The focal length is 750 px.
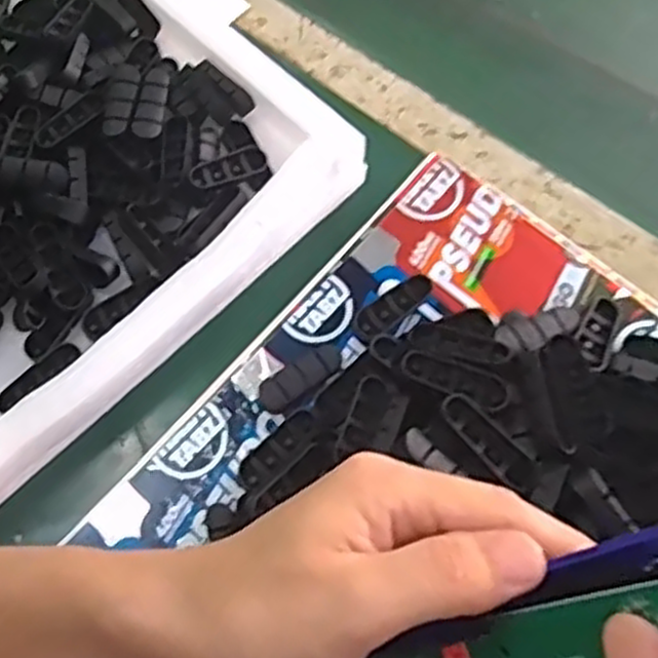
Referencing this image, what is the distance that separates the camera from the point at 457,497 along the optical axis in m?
0.27

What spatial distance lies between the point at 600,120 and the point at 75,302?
349 millimetres

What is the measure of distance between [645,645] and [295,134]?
28.6cm

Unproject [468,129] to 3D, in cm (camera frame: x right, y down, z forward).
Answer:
(8.6, -12.7, 47.8)

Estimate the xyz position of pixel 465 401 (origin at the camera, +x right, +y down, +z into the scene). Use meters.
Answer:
(0.058, 0.029, 0.364)

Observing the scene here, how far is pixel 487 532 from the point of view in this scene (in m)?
0.26

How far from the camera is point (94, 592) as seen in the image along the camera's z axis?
0.26 metres

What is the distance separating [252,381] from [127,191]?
0.12 m

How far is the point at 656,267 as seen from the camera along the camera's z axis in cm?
45.1

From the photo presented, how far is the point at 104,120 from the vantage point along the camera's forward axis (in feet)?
1.32

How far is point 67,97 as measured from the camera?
1.349ft

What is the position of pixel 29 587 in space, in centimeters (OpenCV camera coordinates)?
(-10.6, 8.8, 27.2)

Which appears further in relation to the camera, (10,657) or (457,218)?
(457,218)

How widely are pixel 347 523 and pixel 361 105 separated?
0.988ft

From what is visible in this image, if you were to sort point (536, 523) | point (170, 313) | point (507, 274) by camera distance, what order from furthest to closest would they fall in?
point (507, 274) → point (170, 313) → point (536, 523)

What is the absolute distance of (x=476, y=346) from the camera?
0.39m

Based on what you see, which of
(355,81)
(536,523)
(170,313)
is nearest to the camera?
(536,523)

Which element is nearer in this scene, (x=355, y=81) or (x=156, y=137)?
(x=156, y=137)

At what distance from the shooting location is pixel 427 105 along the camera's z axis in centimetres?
48.2

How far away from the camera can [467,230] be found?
43.4 cm

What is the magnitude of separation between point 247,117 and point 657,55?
0.28 meters

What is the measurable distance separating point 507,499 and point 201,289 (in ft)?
0.58

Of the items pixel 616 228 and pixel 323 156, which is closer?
pixel 323 156
